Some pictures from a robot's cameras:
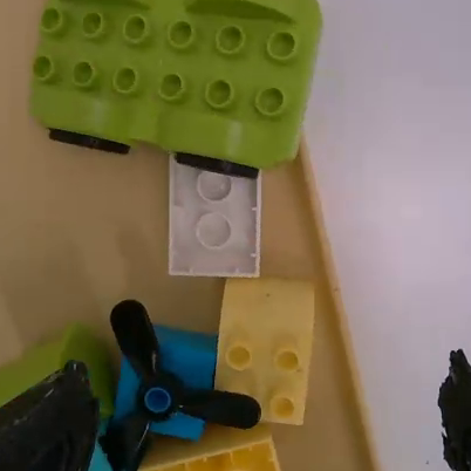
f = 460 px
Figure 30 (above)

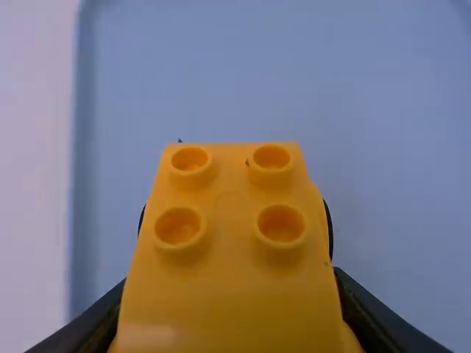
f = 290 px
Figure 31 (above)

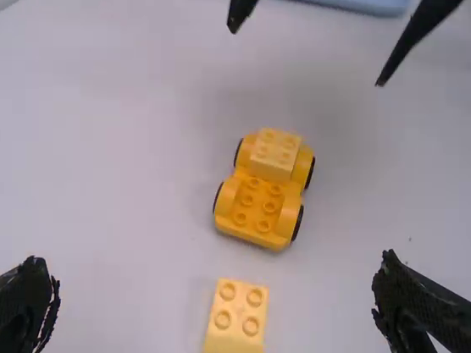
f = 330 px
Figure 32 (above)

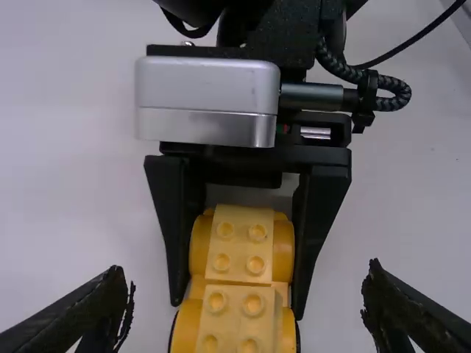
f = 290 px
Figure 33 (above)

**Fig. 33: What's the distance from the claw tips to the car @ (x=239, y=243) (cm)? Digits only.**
5

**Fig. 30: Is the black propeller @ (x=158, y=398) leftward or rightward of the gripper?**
left

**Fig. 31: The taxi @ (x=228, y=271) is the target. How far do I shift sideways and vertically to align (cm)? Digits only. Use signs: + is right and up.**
(0, 3)

